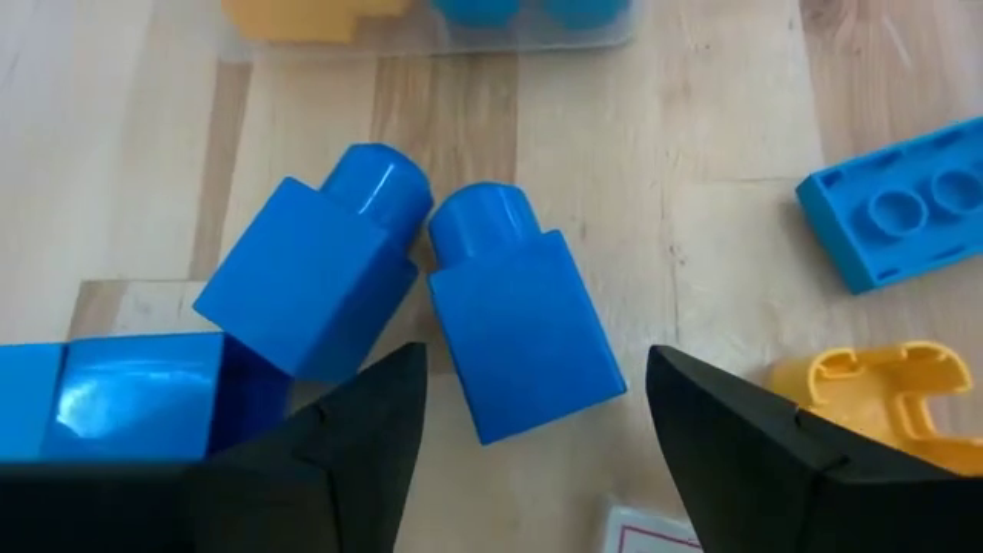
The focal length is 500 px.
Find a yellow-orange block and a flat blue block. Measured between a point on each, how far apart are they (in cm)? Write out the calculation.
Yellow-orange block: pixel (865, 395), depth: about 11.1 cm
Flat blue block: pixel (900, 200), depth: about 12.4 cm
Gap across the image: about 4.9 cm
Depth gap = 12.4 - 11.1 = 1.3 cm
Distance = sqrt(gap across the image^2 + depth gap^2) = sqrt(4.9^2 + 1.3^2) = 5.1 cm
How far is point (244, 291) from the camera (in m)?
0.110
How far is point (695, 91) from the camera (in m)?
0.148
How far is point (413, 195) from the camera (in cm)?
12.3
